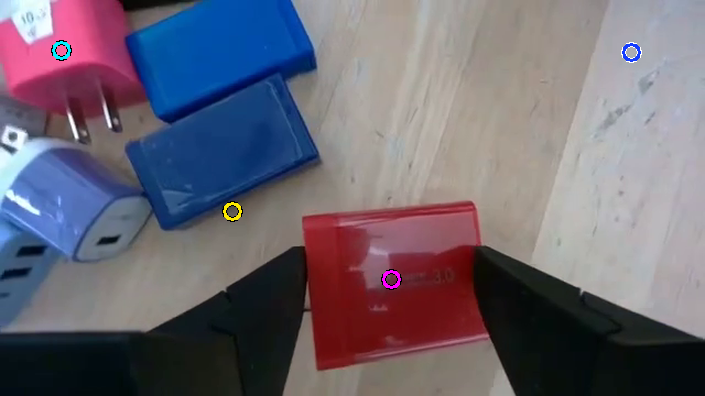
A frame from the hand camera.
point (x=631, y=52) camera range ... 0.12m.
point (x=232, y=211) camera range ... 0.13m.
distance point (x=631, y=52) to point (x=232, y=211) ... 0.15m.
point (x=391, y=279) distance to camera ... 0.10m.
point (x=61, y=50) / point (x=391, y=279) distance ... 0.11m.
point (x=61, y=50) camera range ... 0.10m.
